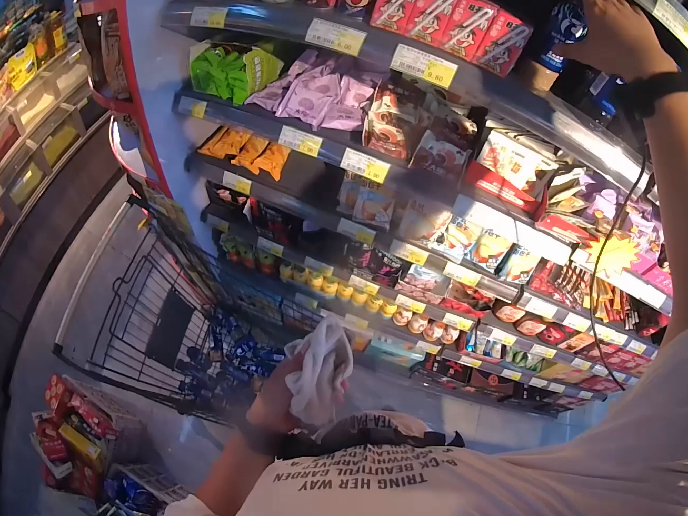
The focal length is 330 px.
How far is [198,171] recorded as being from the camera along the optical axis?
2.659 feet

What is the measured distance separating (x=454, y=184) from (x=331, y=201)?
36.6 cm

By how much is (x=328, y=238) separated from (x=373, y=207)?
209 millimetres

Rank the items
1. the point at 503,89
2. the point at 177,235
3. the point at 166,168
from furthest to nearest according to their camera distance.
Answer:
the point at 177,235
the point at 166,168
the point at 503,89

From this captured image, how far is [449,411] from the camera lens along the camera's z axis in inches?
54.98

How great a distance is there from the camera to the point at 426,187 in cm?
58.1

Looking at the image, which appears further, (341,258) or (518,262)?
(341,258)

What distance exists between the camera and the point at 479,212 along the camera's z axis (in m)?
0.526

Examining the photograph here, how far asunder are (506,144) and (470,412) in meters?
1.428

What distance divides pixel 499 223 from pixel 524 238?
13.9cm

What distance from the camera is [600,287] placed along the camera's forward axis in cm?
67.1

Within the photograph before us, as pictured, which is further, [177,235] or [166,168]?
[177,235]

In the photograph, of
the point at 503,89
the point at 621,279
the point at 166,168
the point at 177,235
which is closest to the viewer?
the point at 503,89

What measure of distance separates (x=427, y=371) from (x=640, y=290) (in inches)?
38.62

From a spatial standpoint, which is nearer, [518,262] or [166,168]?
[518,262]

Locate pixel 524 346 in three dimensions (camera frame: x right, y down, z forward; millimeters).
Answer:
(556, 281, 871)

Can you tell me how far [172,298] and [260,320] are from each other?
370 mm

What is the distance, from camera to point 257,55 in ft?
1.682

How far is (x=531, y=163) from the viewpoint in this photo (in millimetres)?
492

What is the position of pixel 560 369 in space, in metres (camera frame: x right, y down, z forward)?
(0.811, 0.438, 0.983)

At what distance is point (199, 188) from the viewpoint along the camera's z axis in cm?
86.3

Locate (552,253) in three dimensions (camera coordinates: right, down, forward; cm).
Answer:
(42.8, -1.1, 56.9)

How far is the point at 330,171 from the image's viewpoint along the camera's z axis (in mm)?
808
